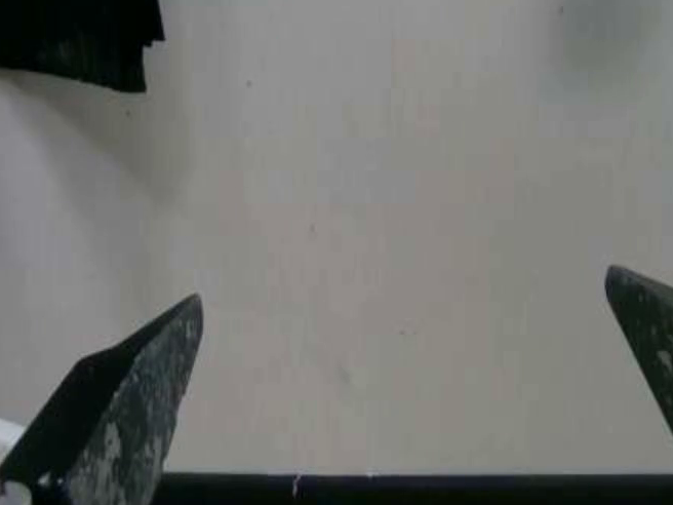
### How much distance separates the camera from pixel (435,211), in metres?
0.453 metres

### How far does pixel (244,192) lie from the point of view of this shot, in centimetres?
45.4 centimetres

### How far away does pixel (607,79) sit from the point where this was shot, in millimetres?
410 millimetres

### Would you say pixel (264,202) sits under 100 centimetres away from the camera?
yes

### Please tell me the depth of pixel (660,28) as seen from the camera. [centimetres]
39.6 centimetres

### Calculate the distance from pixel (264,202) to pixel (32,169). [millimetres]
207 millimetres

